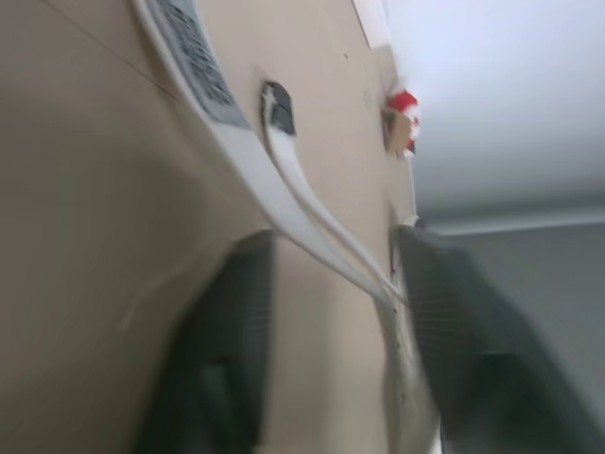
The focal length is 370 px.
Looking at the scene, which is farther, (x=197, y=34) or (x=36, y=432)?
(x=197, y=34)

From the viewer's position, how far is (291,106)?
0.487 feet

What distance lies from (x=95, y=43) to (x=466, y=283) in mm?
86

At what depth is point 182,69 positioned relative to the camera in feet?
0.284

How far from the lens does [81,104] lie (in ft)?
0.228

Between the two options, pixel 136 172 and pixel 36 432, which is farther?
pixel 136 172

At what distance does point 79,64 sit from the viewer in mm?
70

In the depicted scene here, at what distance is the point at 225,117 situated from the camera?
0.308ft

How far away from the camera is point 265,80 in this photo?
0.453 ft

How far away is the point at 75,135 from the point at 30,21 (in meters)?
0.019

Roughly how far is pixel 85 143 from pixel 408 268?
0.074 metres

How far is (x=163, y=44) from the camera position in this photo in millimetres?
83

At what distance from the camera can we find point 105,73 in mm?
75

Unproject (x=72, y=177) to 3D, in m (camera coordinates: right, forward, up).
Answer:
(-0.042, 0.066, 0.009)

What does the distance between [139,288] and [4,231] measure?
24 mm

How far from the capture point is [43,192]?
61mm

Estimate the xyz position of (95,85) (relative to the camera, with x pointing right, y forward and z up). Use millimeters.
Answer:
(-41, 73, 27)

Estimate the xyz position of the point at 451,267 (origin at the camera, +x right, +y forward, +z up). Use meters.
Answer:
(0.029, 0.073, -0.008)

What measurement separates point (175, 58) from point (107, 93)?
1.9 centimetres

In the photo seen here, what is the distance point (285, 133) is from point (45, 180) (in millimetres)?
90

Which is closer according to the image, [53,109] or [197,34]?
[53,109]
